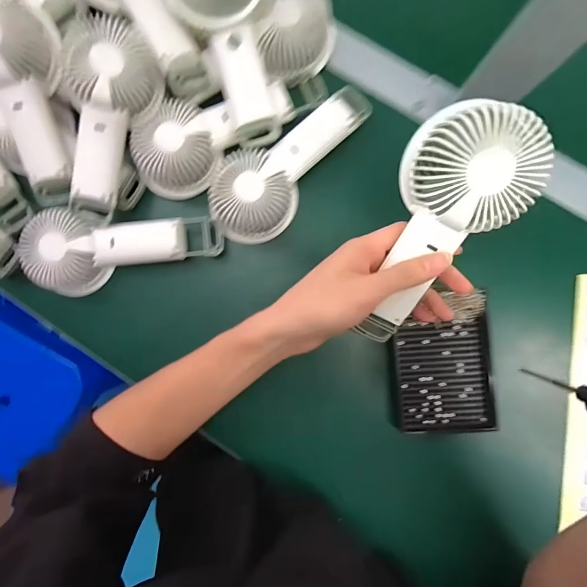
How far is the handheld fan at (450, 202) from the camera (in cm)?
25.3
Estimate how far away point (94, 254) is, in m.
0.323
